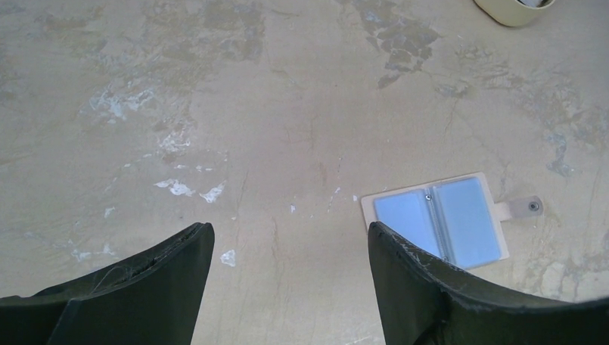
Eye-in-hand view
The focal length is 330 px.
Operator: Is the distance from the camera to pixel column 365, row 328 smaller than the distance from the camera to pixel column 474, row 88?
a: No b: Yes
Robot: b
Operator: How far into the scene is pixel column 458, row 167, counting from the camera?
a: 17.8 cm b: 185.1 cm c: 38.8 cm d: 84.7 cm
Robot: c
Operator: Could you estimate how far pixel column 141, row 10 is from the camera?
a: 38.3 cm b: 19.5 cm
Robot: a
